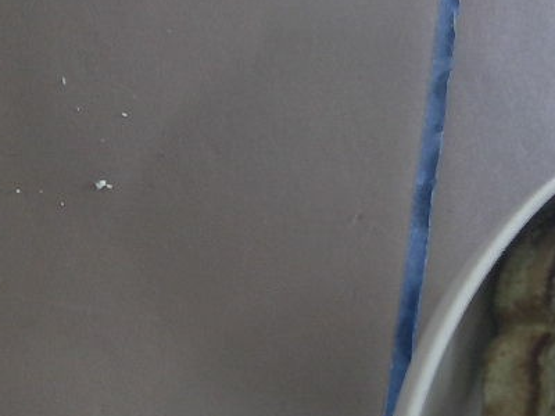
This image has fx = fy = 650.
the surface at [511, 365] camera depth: 16 cm.
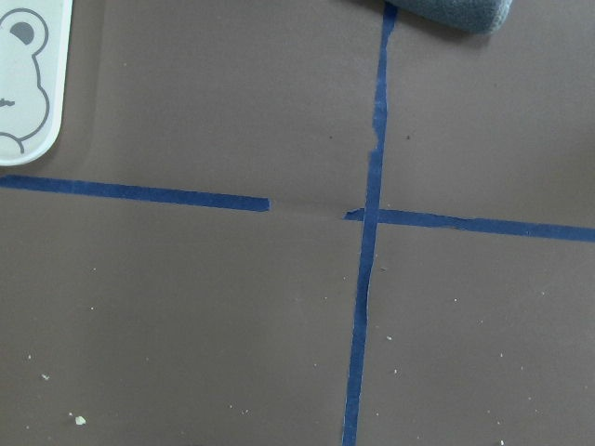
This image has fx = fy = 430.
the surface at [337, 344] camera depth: 30 cm.
